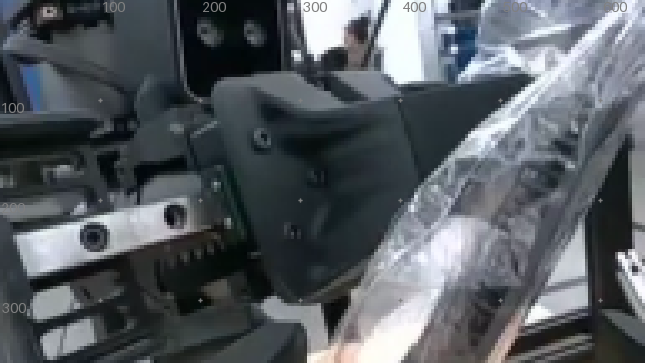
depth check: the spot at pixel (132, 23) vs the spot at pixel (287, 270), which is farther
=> The spot at pixel (132, 23)
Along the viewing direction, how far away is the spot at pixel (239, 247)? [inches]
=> Roughly 6 inches
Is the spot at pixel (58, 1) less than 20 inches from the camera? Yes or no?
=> Yes
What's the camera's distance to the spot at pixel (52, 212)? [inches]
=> Roughly 6 inches
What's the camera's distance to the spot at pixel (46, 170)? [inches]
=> Roughly 6 inches
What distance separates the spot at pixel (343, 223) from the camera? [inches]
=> Roughly 6 inches
